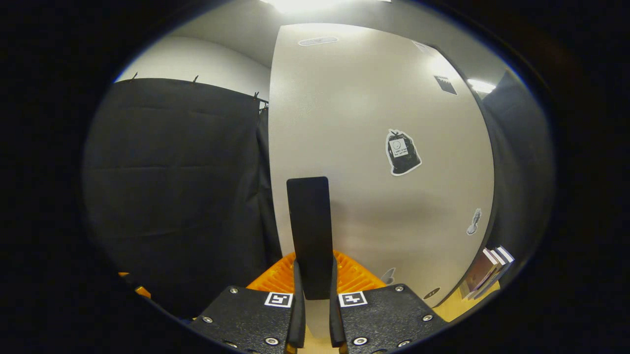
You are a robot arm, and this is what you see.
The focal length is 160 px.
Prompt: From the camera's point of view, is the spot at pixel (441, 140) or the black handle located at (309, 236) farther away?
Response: The spot at pixel (441, 140).

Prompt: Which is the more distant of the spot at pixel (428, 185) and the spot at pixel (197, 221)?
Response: The spot at pixel (197, 221).

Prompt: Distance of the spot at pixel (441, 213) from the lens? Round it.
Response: 16cm.

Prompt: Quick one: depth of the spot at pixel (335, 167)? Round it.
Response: 19cm.

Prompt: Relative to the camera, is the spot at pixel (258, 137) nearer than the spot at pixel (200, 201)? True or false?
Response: False.

